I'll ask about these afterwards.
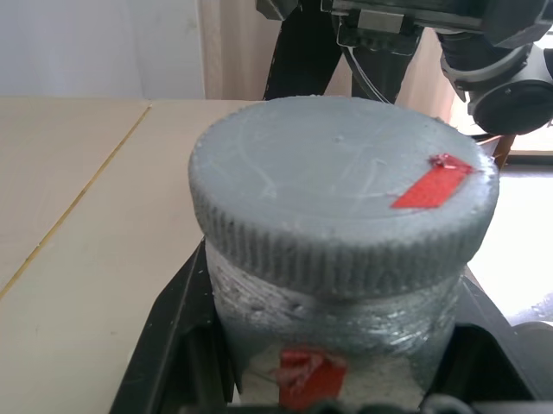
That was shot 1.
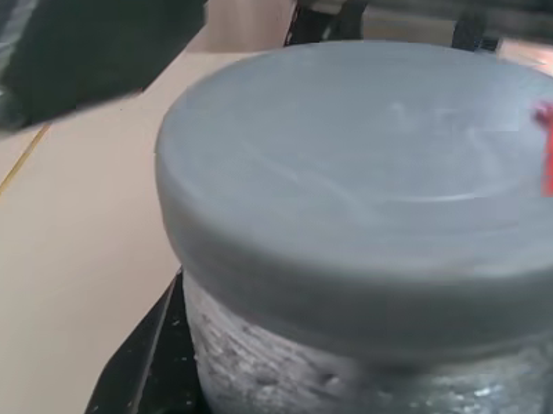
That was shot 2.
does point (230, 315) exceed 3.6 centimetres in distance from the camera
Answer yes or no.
yes
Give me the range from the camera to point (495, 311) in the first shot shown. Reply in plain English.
Maybe 6.3 centimetres.
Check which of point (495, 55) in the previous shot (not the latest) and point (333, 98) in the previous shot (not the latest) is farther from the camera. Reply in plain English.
The farther one is point (495, 55) in the previous shot (not the latest).
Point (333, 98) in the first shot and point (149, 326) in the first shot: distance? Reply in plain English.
Somewhere around 5.8 centimetres.
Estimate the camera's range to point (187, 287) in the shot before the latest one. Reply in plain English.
Close to 6.8 centimetres.
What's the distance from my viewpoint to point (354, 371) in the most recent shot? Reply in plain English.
5.3 centimetres or so.
